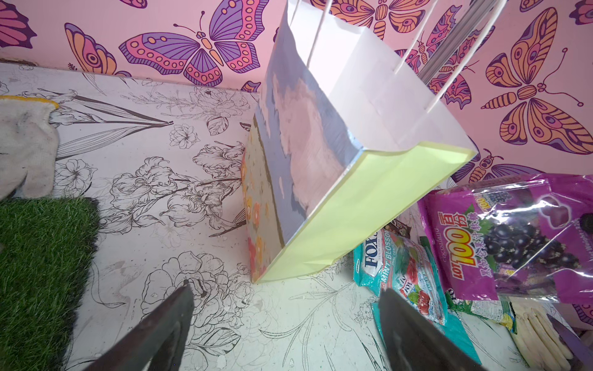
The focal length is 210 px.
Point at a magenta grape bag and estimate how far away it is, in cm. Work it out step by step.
Pixel: (511, 228)
Edge pixels: (506, 176), (506, 295)
Apparent size = 295 - 176 = 119 px
Real size ≈ 13.8 cm
Distance from the camera = focal length * real size / apparent size = 210 * 13.8 / 119 = 24.4 cm
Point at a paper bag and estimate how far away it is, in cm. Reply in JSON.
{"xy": [349, 151], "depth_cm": 11.8}
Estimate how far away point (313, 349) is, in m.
0.282
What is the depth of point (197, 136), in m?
0.426
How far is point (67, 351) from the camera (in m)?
0.214
